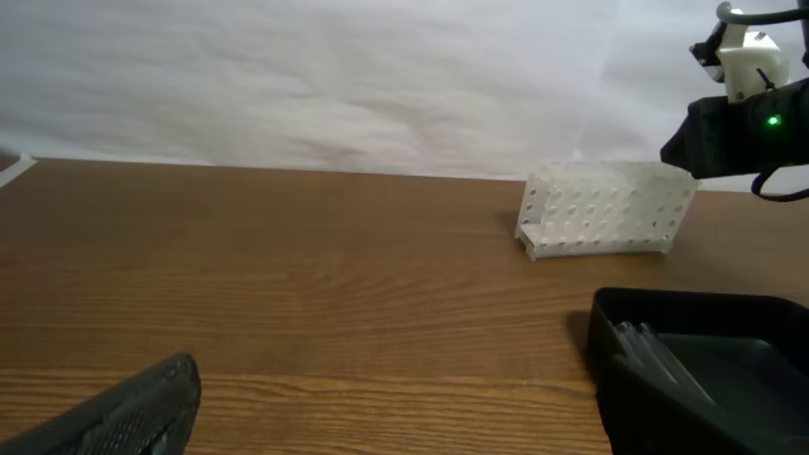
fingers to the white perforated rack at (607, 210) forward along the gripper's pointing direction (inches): 13.4
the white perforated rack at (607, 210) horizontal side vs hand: right
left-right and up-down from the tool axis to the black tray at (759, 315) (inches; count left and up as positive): -12.0, -5.7
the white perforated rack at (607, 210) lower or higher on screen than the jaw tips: higher
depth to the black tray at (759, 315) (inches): 13.7
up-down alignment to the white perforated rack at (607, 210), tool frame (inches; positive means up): -4.1
